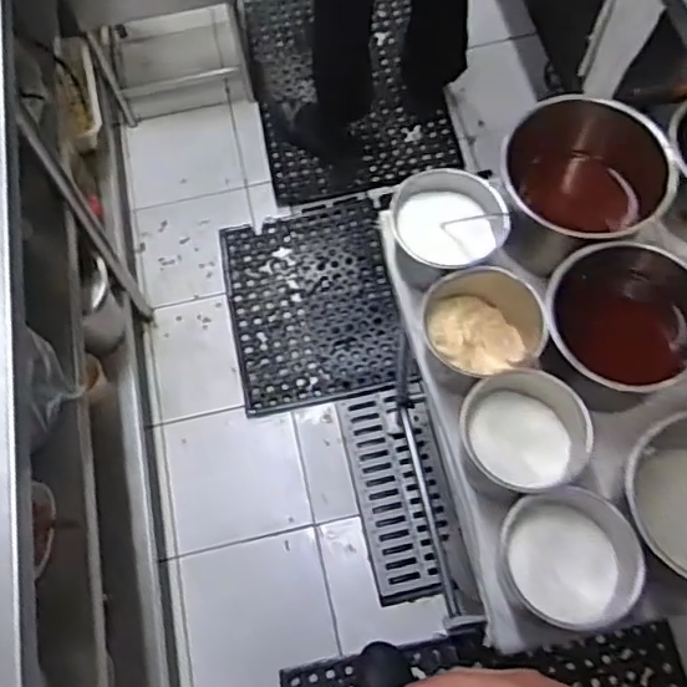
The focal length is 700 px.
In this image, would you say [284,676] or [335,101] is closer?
[284,676]

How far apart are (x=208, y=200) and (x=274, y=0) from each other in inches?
28.01

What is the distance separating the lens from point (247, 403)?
162.3 cm

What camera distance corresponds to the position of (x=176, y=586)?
145.3 cm

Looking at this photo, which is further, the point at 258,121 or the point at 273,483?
the point at 258,121

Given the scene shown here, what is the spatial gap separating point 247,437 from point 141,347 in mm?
355

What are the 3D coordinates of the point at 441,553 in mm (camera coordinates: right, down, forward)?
(183, 392, 1315)

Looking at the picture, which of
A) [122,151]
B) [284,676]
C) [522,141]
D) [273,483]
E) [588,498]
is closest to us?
[588,498]

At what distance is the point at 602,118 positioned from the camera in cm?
73.7

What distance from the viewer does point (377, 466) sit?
1556mm

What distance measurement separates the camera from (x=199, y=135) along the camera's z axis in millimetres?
1983

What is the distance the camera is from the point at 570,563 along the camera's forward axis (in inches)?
24.80

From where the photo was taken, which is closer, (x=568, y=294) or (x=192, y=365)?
(x=568, y=294)

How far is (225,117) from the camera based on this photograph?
6.544 ft

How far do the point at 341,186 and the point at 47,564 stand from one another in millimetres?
1265

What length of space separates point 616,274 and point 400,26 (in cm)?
157.0

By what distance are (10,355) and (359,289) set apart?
1.083 meters

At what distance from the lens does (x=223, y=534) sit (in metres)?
1.494

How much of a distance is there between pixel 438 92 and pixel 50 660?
65.07 inches

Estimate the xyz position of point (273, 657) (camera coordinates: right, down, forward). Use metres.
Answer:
(-0.140, 0.627, 1.402)

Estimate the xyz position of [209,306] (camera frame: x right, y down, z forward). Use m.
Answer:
(-0.331, -0.091, 1.738)

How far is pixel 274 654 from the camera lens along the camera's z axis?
1.404 meters

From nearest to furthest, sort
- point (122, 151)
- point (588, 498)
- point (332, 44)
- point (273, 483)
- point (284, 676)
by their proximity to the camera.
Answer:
point (588, 498)
point (284, 676)
point (273, 483)
point (332, 44)
point (122, 151)
